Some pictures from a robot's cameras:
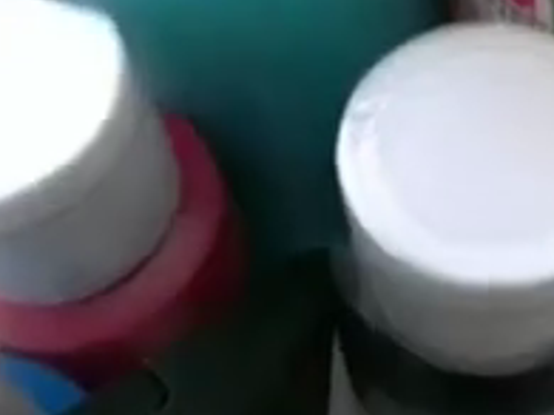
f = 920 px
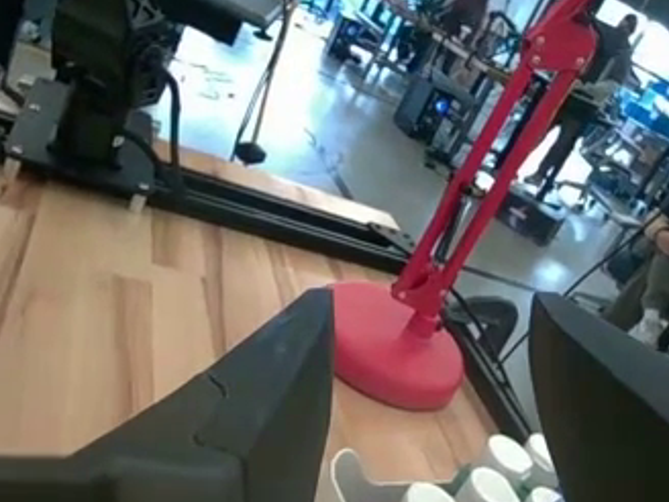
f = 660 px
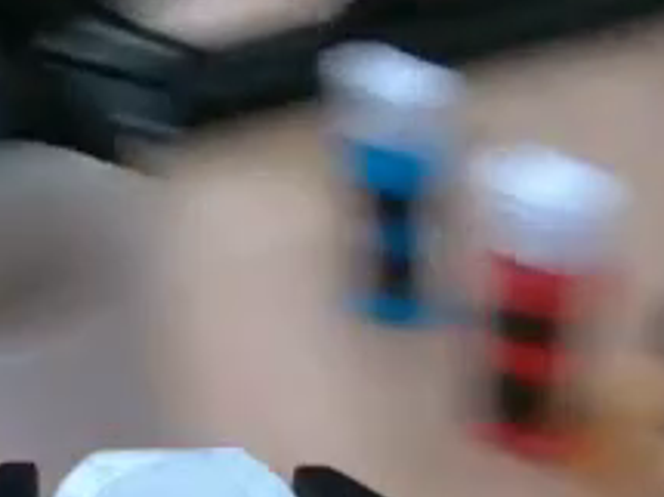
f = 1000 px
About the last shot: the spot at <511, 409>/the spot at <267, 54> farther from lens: the spot at <267, 54>
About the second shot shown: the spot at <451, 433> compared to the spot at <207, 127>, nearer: the spot at <451, 433>
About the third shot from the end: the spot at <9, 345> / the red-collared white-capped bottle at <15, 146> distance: 1 inch
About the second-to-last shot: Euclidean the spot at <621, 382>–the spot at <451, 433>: 19 inches
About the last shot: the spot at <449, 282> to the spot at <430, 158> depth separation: 2 inches
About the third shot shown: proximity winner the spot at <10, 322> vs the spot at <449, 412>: the spot at <10, 322>
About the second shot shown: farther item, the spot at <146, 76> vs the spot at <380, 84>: the spot at <380, 84>
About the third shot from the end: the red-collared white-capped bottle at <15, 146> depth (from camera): 3 inches
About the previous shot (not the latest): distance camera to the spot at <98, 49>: 21 inches
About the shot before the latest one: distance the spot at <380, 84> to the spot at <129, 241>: 205 inches
